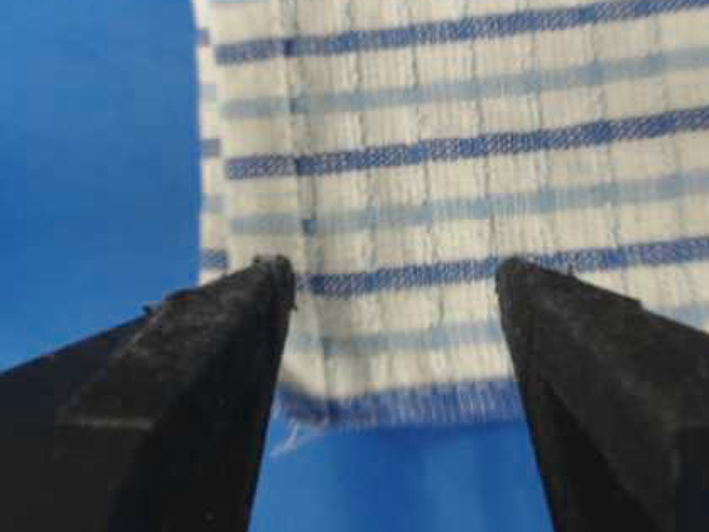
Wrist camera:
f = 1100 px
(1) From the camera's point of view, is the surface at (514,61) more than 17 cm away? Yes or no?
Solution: Yes.
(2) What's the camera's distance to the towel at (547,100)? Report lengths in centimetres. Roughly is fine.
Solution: About 24 cm.
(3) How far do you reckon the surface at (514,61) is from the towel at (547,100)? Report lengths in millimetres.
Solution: About 12 mm.
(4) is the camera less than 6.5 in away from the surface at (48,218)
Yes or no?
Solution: No.
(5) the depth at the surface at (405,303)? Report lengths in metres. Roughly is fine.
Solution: About 0.24 m.
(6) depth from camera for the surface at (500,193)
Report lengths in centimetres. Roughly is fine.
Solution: About 24 cm.
